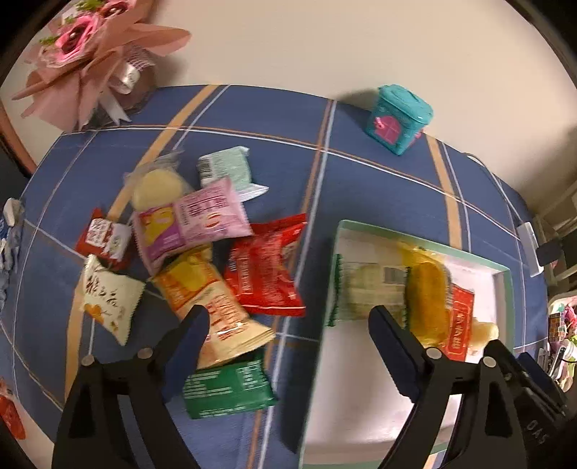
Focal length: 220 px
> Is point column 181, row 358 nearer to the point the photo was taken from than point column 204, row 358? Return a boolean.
true
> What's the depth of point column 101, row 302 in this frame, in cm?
15.3 centimetres
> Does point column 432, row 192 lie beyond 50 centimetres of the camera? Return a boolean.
false
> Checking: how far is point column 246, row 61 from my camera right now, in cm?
28.1 centimetres
